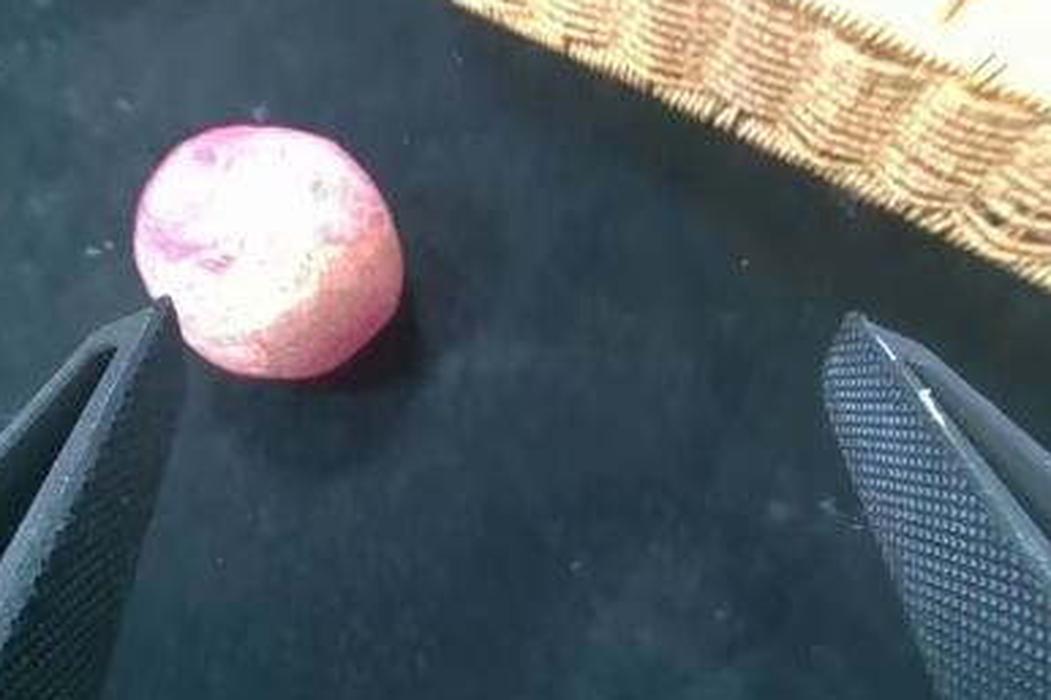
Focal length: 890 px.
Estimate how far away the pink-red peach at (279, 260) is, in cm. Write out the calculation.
Actual size ≈ 7.2 cm
Edge pixels: (171, 152), (364, 345)
Size in the image = √((364 - 171)² + (345 - 152)²) = 273 px
Depth = focal length × actual size / size in the image = 890 × 7.2 / 273 = 23.5 cm
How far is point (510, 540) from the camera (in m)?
0.25
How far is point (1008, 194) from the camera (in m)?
0.23
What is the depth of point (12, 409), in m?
0.29
